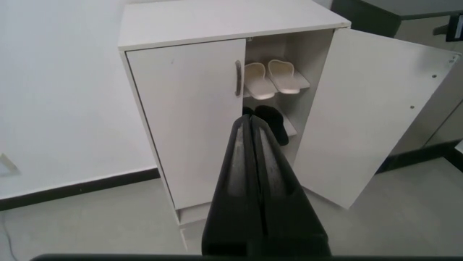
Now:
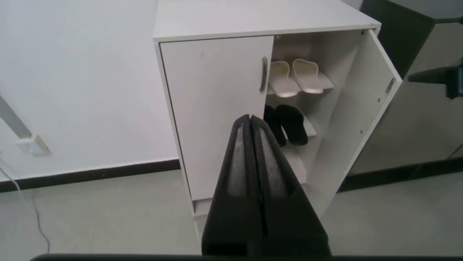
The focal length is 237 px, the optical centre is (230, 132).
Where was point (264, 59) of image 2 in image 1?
[237, 62]
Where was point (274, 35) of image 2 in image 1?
[246, 38]
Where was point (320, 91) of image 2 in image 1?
[297, 91]
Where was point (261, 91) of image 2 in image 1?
[237, 95]
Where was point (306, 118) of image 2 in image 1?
[286, 118]
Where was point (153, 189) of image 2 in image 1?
[134, 200]
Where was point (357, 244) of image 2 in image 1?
[343, 238]
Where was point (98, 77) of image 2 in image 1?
[65, 89]
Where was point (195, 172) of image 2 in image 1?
[176, 181]
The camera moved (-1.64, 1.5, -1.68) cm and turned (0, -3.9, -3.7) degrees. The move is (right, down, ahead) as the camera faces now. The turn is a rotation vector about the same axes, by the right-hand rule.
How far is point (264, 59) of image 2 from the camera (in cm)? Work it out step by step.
Same point in image 1: (237, 62)
Lens distortion: small
Without the rotation = (237, 62) rotated by (0, 3.9, 3.7) degrees = (258, 63)
Shift in x = 258 - 264 = -6 px, too small to triangulate
Depth by eye: about 56.8 cm
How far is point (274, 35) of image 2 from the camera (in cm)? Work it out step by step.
Same point in image 1: (246, 38)
Lens distortion: small
Without the rotation = (246, 38) rotated by (0, 3.9, 3.7) degrees = (268, 39)
Shift in x = 268 - 274 = -6 px, too small to triangulate
Depth by eye: about 53.9 cm
